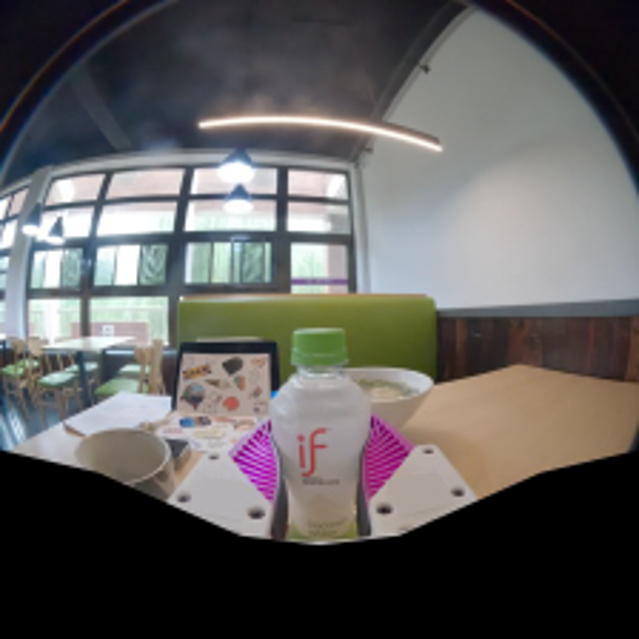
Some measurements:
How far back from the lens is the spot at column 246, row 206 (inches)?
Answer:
I'd say 89.5 in.
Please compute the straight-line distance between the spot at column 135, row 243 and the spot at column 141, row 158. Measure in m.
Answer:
About 1.246 m, straight-line.
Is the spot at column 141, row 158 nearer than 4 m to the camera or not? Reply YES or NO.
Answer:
YES
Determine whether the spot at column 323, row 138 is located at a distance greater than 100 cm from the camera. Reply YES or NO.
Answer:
YES
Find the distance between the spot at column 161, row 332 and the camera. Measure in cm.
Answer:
Somewhere near 264.7 cm.
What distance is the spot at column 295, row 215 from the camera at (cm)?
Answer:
Somewhere near 313.3 cm.
